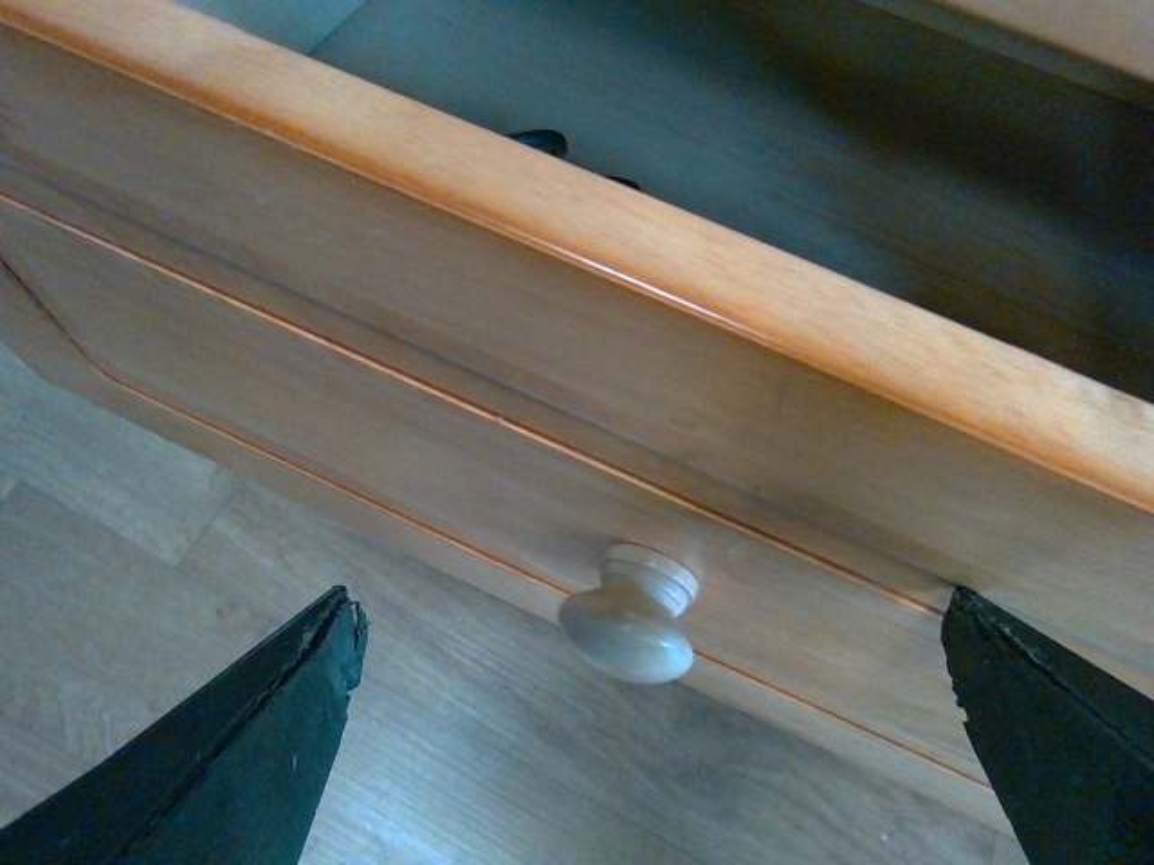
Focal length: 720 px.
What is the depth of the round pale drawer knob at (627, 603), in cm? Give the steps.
True size ~ 2.1 cm
Edges: (622, 677), (632, 544)
Apparent size = sqrt((632 - 622)**2 + (677 - 544)**2) = 133 px
Distance from the camera = focal length * true size / apparent size = 720 * 2.1 / 133 = 11.4 cm
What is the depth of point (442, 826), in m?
0.399
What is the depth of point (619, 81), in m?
0.246
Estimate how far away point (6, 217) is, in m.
0.123
